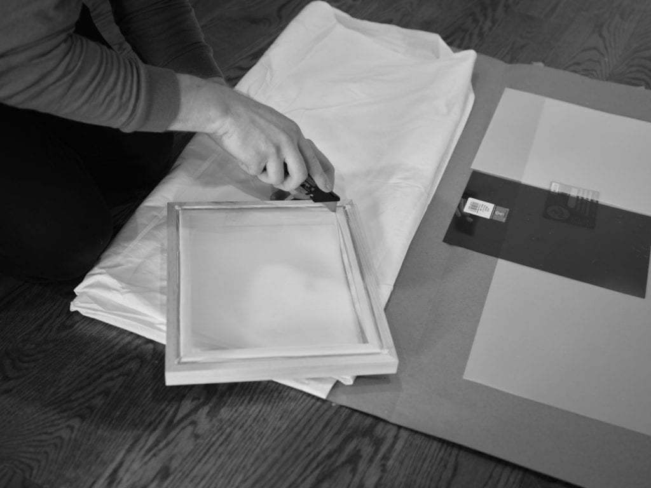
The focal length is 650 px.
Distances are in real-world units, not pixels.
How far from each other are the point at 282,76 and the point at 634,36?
1.14 metres

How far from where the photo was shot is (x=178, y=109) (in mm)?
937

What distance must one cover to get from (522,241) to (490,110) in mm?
428

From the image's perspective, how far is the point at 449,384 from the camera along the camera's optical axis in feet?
3.31

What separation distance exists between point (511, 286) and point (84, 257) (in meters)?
0.73

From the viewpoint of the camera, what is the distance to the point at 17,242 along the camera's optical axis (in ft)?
3.28

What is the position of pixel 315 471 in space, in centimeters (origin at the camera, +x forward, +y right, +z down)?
(91, -1, 32)

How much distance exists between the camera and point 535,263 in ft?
3.93

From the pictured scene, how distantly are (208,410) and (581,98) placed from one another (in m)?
1.19

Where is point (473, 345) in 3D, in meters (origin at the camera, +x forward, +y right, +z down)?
(1.06, 0.24, 0.17)

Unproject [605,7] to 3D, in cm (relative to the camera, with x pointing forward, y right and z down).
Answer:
(206, 88, -75)

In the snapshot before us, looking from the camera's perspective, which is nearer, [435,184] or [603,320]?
[603,320]

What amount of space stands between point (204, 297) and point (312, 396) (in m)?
0.22

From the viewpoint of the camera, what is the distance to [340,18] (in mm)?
1693

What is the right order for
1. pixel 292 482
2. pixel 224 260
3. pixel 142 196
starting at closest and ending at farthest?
pixel 292 482 < pixel 224 260 < pixel 142 196

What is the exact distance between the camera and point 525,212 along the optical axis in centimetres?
129

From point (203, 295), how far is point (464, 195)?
0.59m

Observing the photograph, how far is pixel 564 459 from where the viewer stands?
936 millimetres

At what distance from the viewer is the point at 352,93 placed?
58.0 inches

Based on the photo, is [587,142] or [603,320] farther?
[587,142]

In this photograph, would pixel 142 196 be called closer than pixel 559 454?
No

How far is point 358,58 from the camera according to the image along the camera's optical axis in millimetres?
1577

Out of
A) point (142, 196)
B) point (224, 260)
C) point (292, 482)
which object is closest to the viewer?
point (292, 482)
